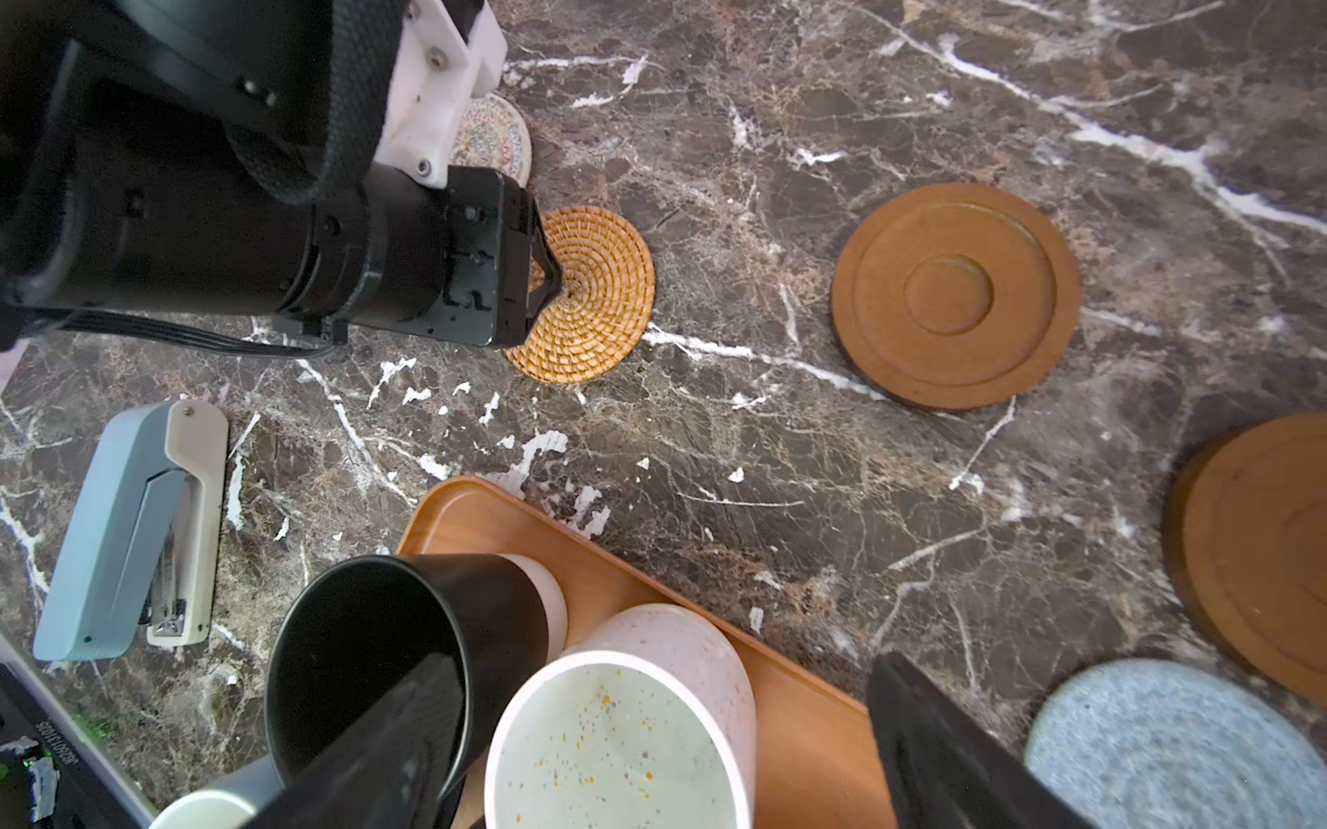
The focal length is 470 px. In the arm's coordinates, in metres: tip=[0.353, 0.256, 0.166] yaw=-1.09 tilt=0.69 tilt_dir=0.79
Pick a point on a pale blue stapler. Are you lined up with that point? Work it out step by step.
Pale blue stapler: at (137, 531)
Spot straight below the gripper: (727, 574)
Gap right in the image ~ -0.353 m
Gap up in the image ~ 0.019 m
Image right, in the arm's axes = (cos(yaw), sin(yaw)) = (cos(-1.09), sin(-1.09)) = (0.462, -0.887)
Image up, in the arm's axes = (-sin(yaw), cos(yaw)) = (0.887, 0.462)
Move = gap right * image right + gap up * image up = -0.353 * (0.462, -0.887) + 0.019 * (0.887, 0.462) = (-0.146, 0.322) m
Target = tip + move = (0.353, 0.256) + (-0.146, 0.322) = (0.207, 0.578) m
Distance to move = sqrt((-0.146)**2 + 0.322**2) = 0.354 m
Lined up (within 0.02 m)? 0.354 >= 0.02, so no
